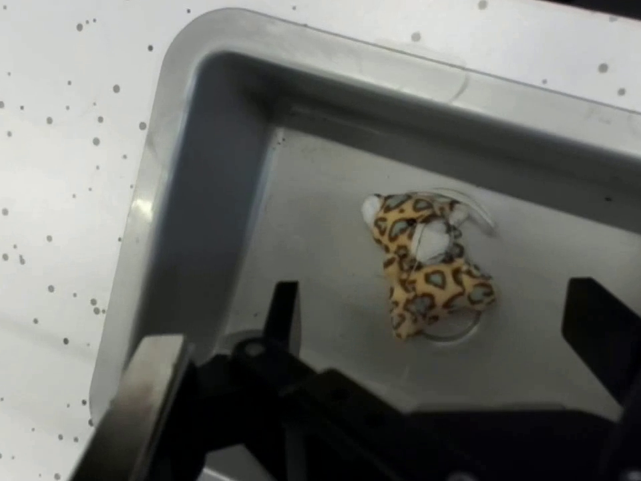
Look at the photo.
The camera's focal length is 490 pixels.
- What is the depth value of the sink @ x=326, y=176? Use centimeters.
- 25.2 cm
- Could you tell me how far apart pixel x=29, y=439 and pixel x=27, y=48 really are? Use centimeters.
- 17.0 cm
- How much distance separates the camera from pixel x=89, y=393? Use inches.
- 8.6 in
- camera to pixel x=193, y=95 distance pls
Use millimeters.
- 188 mm
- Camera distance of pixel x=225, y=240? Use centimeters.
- 24.8 cm
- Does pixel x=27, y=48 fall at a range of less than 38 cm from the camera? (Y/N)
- Y
